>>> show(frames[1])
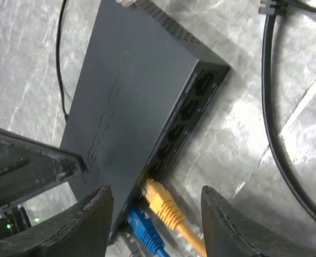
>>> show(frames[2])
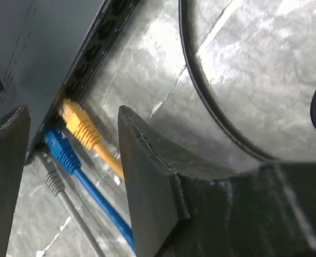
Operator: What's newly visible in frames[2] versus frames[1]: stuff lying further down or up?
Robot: Down
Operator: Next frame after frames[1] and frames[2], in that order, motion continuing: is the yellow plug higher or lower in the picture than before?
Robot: Higher
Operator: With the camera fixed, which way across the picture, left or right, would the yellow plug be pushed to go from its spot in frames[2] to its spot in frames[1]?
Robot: Right
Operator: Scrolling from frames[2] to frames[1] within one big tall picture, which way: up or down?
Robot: Up
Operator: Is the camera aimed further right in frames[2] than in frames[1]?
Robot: Yes
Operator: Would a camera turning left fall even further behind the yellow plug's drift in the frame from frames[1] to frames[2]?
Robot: No
